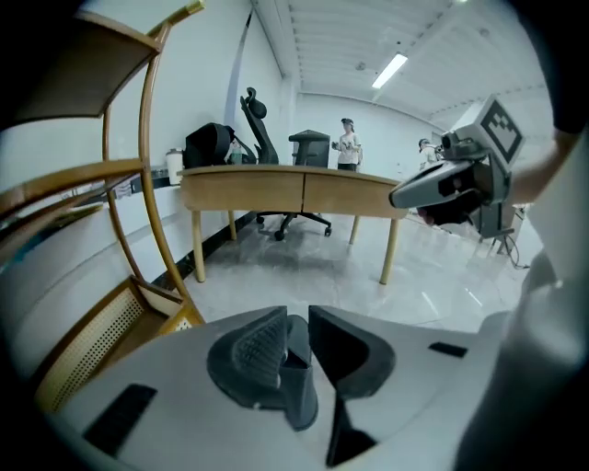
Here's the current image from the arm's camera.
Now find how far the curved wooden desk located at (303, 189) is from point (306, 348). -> 41.9cm
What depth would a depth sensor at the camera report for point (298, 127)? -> 284.3cm
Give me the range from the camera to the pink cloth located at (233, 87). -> not in frame
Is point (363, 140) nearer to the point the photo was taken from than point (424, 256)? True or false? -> false
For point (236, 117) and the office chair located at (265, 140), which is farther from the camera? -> point (236, 117)
